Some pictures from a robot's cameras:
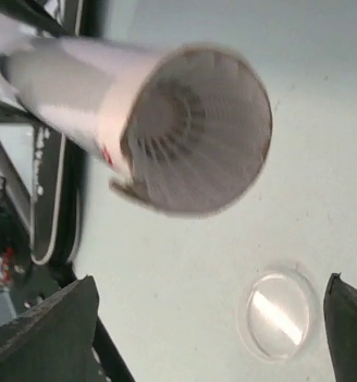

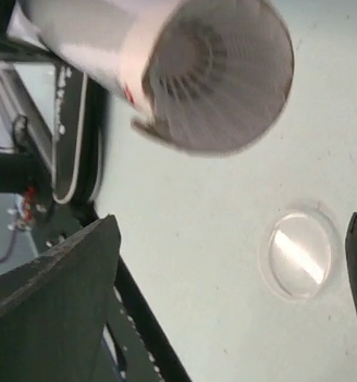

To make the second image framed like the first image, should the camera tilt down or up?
up
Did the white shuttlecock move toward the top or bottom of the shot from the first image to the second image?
top
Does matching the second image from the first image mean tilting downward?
yes
